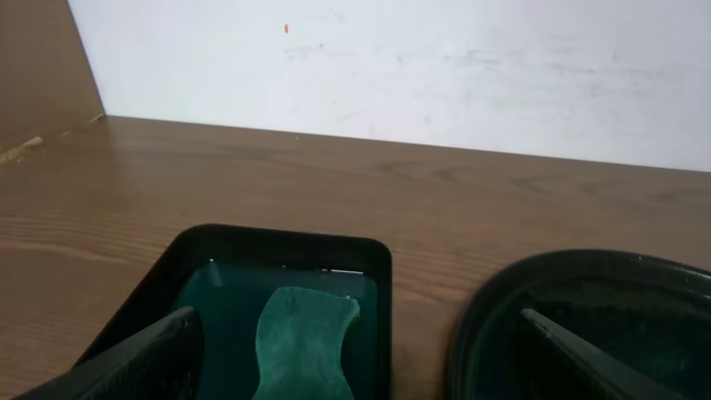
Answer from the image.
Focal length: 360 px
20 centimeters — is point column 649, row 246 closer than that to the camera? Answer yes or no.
No.
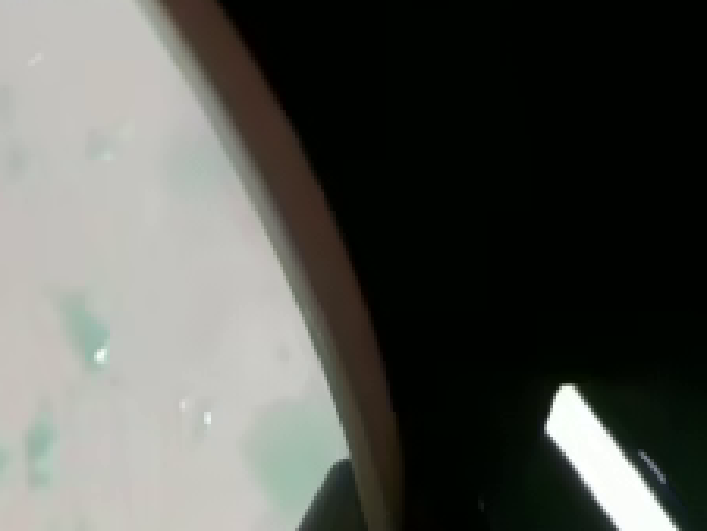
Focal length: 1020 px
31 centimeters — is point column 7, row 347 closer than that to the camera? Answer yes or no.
Yes.
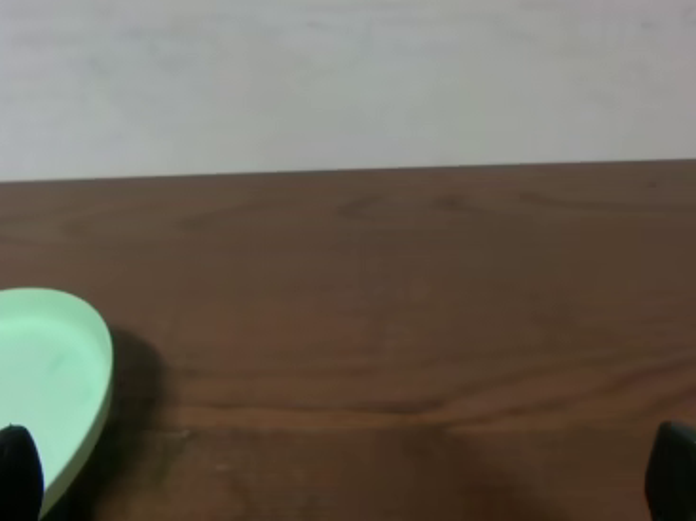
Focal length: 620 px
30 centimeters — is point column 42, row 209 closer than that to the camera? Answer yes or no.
No.
